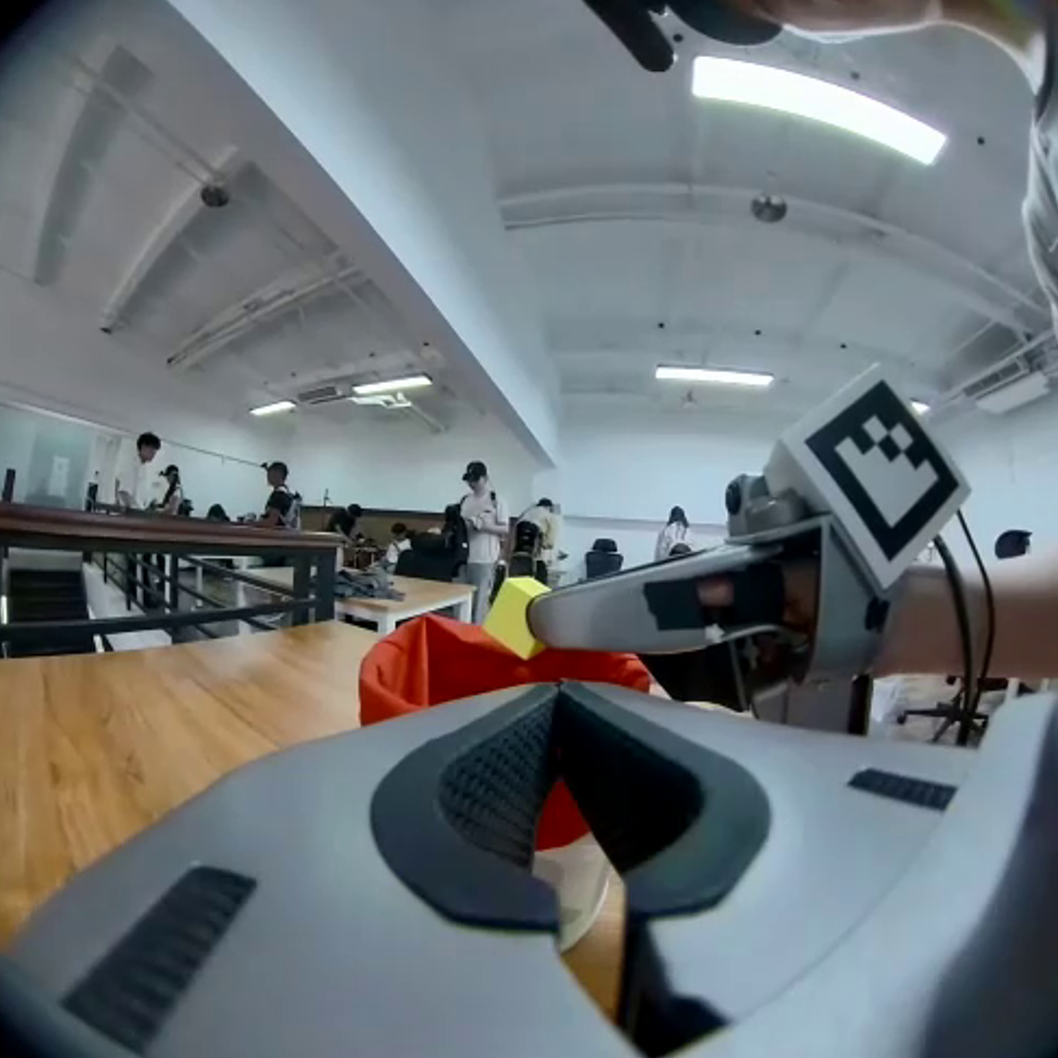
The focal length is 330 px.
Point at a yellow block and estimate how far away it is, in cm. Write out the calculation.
Location: (511, 611)
Opposite edges: (512, 649), (518, 576)
Size in pixels = √((518 − 512)² + (649 − 576)²) = 73 px
Actual size ≈ 3.7 cm
Distance from the camera = focal length × actual size / size in pixels = 330 × 3.7 / 73 = 16.7 cm
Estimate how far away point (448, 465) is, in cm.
460.8
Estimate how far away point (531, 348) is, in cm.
286.4
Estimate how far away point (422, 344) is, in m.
3.434
